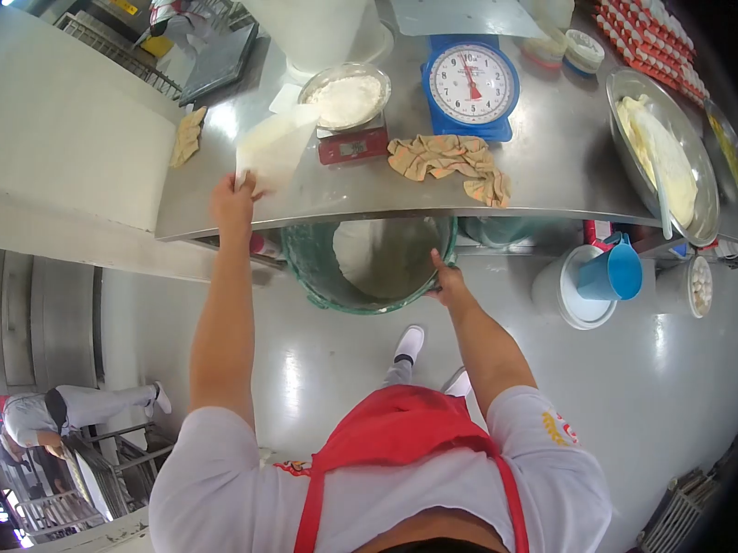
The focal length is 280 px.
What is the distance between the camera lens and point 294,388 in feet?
4.644

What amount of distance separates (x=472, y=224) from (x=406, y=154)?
0.668 m

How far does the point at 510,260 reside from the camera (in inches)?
46.68

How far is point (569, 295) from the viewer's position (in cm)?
83.5

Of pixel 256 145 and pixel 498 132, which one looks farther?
pixel 498 132

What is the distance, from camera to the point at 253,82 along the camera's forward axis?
0.662m

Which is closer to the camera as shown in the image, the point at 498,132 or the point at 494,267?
the point at 498,132

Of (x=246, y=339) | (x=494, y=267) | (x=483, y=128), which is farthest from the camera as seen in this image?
(x=494, y=267)

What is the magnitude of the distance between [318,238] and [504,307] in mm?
984

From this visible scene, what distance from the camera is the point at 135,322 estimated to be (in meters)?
1.692

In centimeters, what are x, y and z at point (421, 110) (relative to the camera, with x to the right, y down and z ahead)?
(13.1, -38.2, 56.5)

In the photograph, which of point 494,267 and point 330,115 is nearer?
point 330,115

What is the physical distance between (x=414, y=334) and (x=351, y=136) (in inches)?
36.37

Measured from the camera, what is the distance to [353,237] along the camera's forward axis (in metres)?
1.056

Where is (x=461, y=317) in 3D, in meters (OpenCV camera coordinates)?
(0.171, 0.074, 0.495)

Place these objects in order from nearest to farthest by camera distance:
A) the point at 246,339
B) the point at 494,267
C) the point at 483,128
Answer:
the point at 246,339
the point at 483,128
the point at 494,267

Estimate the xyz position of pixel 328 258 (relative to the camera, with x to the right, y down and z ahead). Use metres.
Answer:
(-0.138, -0.060, 0.962)

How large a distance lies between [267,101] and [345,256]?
2.009 ft

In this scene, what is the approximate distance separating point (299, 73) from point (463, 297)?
0.703m

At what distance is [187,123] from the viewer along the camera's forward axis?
69.3cm

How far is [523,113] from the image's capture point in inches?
18.81

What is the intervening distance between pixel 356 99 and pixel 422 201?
245 millimetres

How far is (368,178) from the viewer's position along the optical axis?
549mm
